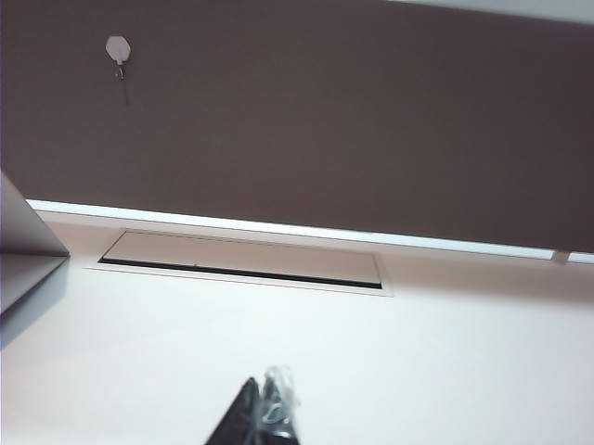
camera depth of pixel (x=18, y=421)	33 cm
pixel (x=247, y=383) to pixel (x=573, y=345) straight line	38 cm
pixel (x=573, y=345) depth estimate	49 cm
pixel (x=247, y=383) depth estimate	39 cm
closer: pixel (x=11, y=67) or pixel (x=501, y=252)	Pixel (x=11, y=67)
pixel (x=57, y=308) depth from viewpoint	46 cm
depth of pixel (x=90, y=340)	42 cm
